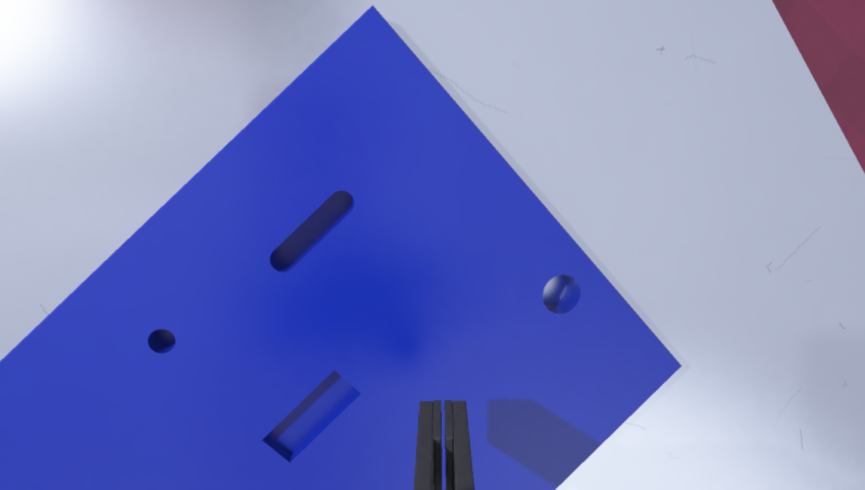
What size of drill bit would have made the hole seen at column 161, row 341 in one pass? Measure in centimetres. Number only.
0.7
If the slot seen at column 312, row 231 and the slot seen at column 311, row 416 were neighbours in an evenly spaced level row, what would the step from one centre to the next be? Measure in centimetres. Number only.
5.5
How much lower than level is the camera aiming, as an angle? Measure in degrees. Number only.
75
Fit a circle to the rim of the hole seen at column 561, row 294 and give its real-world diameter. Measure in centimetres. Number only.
1.2
